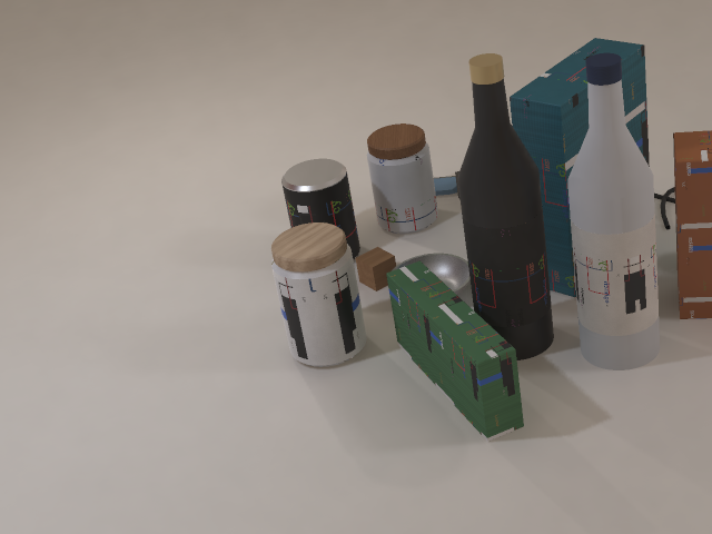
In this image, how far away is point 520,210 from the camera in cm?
116.7

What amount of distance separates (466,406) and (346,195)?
1.137ft

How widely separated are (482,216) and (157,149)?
0.77m

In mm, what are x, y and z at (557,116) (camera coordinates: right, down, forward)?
(194, -145, 1224)

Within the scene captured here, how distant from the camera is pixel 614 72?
1.08 meters

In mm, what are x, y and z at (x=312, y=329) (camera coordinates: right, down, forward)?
(-44, 62, 1261)

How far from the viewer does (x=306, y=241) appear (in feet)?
4.11

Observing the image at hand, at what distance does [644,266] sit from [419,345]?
22.9cm

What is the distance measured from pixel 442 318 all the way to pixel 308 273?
0.14 meters

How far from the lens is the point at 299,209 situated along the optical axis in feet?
4.64

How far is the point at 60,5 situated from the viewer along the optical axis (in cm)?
247.9

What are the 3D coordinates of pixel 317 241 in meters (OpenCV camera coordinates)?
(-0.038, -0.025, 1.249)

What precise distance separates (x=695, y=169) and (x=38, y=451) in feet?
2.24

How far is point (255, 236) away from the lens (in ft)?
5.09

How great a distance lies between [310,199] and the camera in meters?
1.40

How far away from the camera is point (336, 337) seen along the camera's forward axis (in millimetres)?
1268

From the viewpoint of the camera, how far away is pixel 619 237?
1135mm
